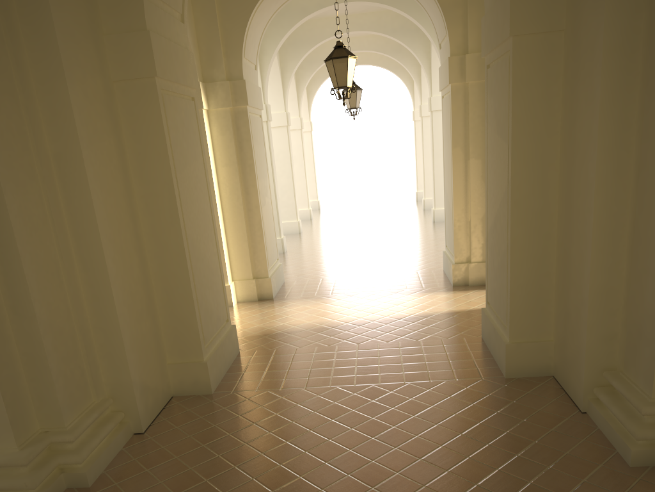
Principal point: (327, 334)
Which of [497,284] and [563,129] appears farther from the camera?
[497,284]

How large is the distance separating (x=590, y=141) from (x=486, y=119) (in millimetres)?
2241

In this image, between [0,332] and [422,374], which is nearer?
[0,332]

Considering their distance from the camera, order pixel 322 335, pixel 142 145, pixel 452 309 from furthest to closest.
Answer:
pixel 452 309 > pixel 322 335 > pixel 142 145

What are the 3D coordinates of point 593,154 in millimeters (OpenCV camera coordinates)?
(2306, -1568, 4849)

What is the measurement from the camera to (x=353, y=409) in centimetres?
610

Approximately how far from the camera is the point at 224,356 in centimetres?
746

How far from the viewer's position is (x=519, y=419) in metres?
5.54

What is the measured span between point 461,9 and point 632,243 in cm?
640

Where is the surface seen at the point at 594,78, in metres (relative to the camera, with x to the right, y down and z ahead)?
(2.26, -2.17, 4.73)

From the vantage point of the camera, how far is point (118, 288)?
222 inches

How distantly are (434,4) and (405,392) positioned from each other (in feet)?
23.4

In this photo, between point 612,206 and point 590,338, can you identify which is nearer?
point 612,206

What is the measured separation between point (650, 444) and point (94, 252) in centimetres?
527

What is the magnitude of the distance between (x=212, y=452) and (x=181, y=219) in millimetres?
2641

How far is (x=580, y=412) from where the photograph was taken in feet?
18.3

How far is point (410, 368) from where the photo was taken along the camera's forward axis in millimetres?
7048

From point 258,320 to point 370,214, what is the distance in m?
14.4

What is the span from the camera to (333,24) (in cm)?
1760

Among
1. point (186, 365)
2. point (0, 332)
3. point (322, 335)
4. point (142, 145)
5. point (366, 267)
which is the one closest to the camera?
point (0, 332)

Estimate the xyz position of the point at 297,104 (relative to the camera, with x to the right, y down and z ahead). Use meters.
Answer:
(-1.16, -9.05, 21.93)

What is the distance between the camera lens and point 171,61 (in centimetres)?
621

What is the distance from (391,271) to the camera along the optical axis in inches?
492
